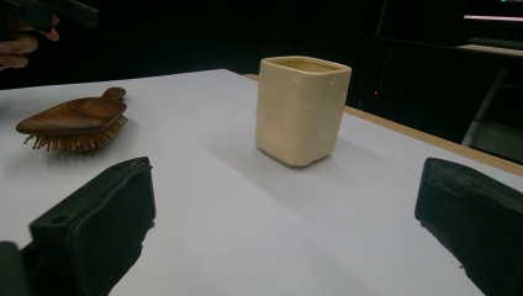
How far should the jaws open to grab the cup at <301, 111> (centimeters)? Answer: 9.8cm
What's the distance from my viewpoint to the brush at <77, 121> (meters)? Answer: 0.273m
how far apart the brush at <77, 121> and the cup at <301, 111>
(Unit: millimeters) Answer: 230mm
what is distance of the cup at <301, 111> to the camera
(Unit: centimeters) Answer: 27.3cm
